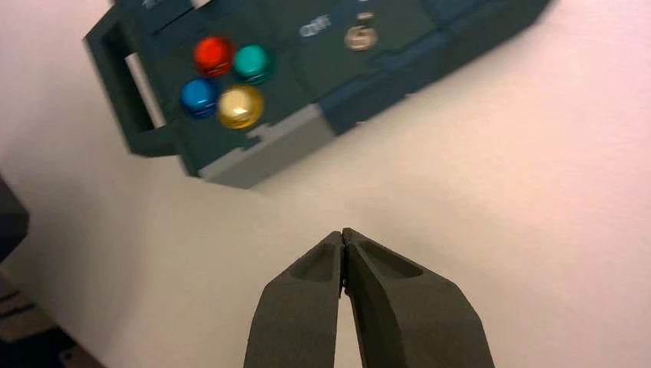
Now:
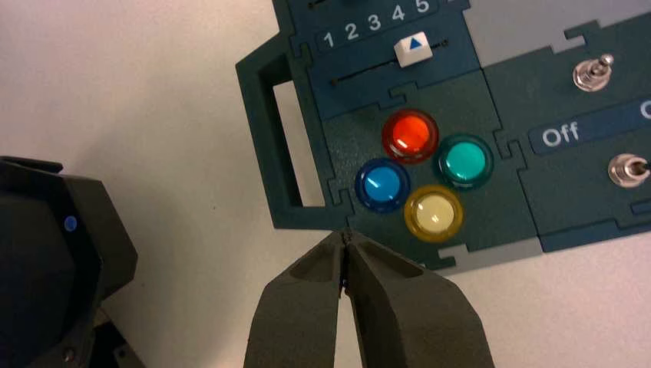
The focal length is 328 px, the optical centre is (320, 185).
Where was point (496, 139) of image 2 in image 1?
[270, 41]
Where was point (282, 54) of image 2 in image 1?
[116, 22]
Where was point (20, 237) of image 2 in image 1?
out of view
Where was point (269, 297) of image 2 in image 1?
on the gripper
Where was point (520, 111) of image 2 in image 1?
[284, 18]
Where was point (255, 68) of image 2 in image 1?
[97, 39]
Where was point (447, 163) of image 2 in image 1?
[236, 65]
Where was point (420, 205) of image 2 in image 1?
[223, 101]
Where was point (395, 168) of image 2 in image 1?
[205, 81]
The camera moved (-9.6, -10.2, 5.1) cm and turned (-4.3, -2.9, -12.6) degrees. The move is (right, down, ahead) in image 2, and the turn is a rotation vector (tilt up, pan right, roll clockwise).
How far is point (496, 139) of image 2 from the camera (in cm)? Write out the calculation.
Match in image 1: (270, 41)
Lens distortion: small
Corrected for the turn = (270, 41) rotated by (4.3, 2.9, 12.6) degrees = (322, 5)
Disparity in x = 322 - 496 = -174 px
Pixels from centre = 322 - 320 = 2 px
Depth = (focal length × move right - pixels from centre × move ahead) / disparity = (328 × (-9.6) - 2 × 5.1) / (-174) = (-3148.8 - 10.2) / (-174) = -3159 / (-174) = 18.2 cm
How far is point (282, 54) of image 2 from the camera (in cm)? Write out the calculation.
Match in image 1: (116, 22)
Lens distortion: small
Corrected for the turn = (116, 22) rotated by (4.3, 2.9, 12.6) degrees = (173, -45)
Disparity in x = 173 - 282 = -109 px
Pixels from centre = 173 - 320 = -147 px
Depth = (focal length × move right - pixels from centre × move ahead) / disparity = (328 × (-9.6) - (-147) × 5.1) / (-109) = (-3148.8 - (-749.7)) / (-109) = -2399.1 / (-109) = 22.0 cm
